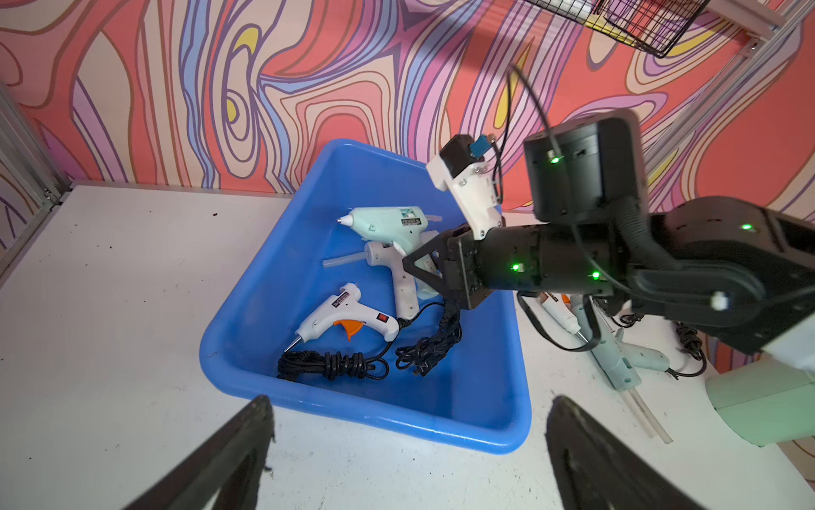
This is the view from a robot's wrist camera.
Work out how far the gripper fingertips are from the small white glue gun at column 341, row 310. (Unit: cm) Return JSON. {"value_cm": 31.5}
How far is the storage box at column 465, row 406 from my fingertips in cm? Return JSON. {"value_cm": 29.9}
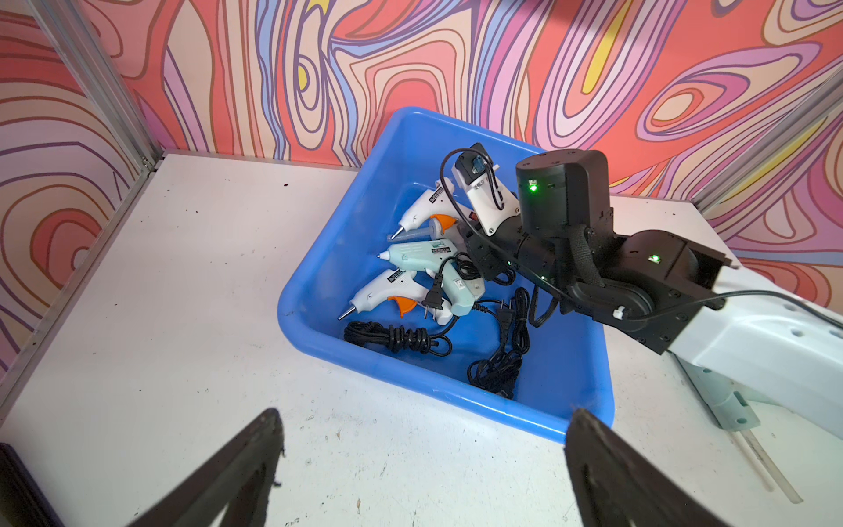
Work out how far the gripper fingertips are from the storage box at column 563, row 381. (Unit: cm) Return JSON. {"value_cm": 26.7}
